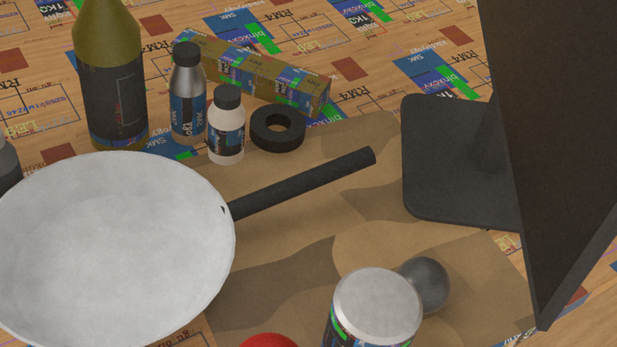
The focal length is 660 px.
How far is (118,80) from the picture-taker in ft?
2.250

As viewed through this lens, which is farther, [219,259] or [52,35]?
[52,35]

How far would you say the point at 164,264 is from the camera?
66.3cm

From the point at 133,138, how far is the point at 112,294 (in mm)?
197

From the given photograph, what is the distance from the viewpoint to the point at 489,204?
2.498 feet

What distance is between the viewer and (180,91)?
0.727m

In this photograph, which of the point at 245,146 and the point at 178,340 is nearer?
the point at 178,340

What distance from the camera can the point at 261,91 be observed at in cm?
84.9

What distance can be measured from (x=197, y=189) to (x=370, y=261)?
0.649ft

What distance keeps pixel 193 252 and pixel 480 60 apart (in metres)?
0.536

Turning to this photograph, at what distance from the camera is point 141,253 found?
66.9cm

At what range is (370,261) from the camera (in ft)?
2.293

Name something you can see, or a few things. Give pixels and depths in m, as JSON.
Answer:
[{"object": "bottle", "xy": [226, 125], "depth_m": 0.725}, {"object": "ball", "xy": [427, 281], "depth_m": 0.623}, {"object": "pan", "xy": [124, 246], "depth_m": 0.673}, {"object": "monitor", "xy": [540, 140], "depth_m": 0.576}]

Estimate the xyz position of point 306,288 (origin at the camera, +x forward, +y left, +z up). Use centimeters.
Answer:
(66.7, 0.2, -11.6)

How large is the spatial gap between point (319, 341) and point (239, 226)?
0.518ft

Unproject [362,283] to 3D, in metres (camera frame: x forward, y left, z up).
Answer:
(0.545, -0.045, -0.091)

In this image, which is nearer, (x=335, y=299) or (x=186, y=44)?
(x=335, y=299)

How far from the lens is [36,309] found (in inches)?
24.15
